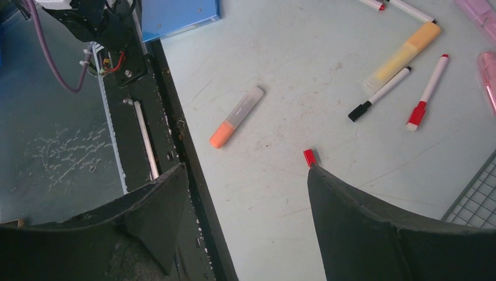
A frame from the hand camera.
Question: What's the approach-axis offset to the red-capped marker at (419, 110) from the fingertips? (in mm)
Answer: roughly 154 mm

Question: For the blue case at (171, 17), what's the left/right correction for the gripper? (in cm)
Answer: left by 15 cm

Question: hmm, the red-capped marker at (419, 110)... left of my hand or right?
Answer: right

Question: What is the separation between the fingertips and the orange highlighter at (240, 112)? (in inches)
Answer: roughly 10 in

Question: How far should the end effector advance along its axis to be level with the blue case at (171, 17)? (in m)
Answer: roughly 0.41 m

